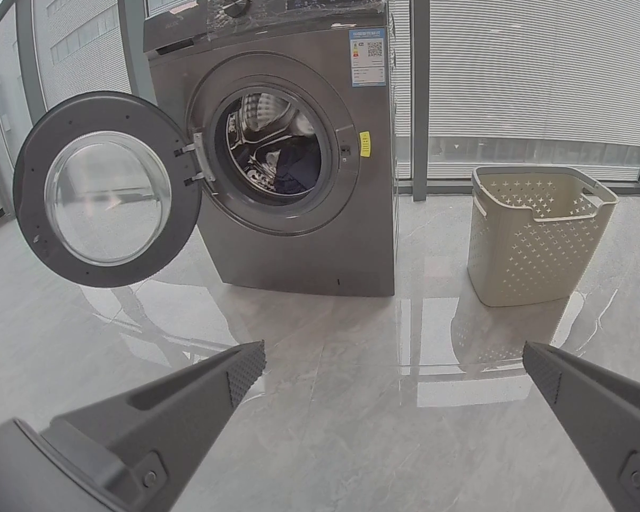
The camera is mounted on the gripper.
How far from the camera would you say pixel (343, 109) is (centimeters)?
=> 50.7 centimeters
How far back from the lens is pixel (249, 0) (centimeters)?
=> 40.1 centimeters
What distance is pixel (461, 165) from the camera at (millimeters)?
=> 1187 millimeters
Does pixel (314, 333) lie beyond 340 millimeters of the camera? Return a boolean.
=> true
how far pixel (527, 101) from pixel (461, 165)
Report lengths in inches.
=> 17.8 inches
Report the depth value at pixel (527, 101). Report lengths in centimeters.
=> 88.3 centimeters
